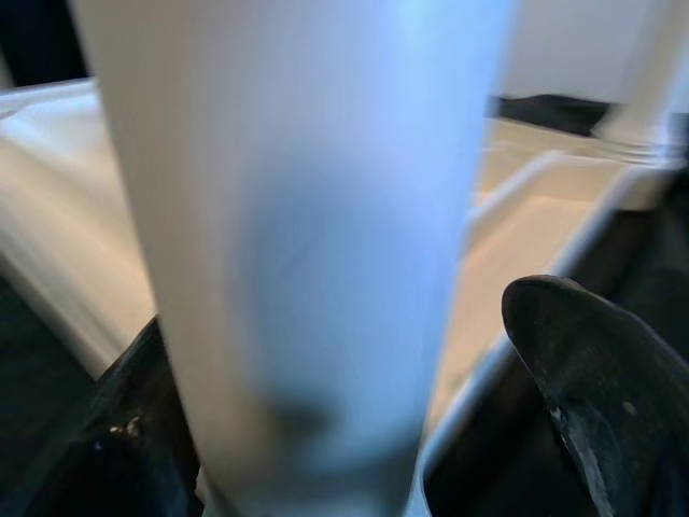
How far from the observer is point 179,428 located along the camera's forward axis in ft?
0.21

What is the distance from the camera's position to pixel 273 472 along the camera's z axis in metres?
0.06

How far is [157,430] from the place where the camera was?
0.200 ft

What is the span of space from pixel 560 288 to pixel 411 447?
0.04m

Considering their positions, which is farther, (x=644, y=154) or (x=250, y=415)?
(x=644, y=154)

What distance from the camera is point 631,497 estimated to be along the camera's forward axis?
0.06 meters

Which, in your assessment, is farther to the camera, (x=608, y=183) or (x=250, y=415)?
(x=608, y=183)

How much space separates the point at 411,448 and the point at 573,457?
0.03 meters

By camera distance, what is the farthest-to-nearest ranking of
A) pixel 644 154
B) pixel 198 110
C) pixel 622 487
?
pixel 644 154, pixel 622 487, pixel 198 110

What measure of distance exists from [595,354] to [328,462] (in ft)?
0.15

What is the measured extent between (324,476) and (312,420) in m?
0.01

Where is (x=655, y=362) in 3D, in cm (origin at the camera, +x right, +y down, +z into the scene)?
(4.6, 1.6, 6.3)

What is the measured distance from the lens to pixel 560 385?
0.08 metres

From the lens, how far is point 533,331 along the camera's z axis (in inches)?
3.44

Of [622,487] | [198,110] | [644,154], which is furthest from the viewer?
[644,154]

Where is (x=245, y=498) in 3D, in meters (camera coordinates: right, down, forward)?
(-0.015, 0.037, 0.065)

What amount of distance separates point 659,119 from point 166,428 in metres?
0.31

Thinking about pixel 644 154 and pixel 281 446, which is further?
pixel 644 154

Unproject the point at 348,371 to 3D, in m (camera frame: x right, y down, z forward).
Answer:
(0.001, 0.016, 0.057)

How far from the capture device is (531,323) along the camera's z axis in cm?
8.8

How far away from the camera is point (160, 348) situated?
67 millimetres

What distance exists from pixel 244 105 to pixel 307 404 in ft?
0.12

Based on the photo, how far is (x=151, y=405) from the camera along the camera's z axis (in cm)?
6.0
